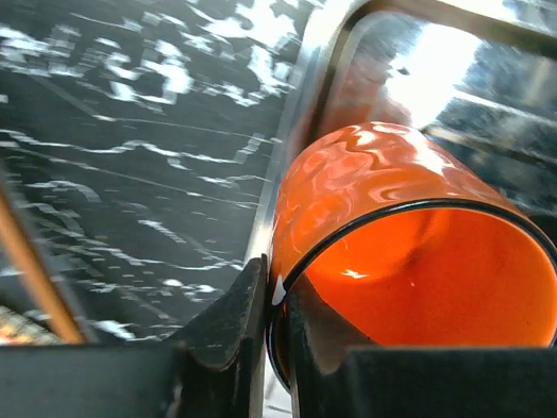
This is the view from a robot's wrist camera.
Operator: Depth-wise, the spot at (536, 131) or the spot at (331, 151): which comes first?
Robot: The spot at (331, 151).
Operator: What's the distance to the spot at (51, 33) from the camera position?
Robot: 20.8cm.
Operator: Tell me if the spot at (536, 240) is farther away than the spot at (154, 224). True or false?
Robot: False.
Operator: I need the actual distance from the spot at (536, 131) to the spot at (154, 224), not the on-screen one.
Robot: 21.5cm.
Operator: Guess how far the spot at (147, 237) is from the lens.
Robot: 26.1cm.
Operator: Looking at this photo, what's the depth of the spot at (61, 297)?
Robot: 26.6cm.
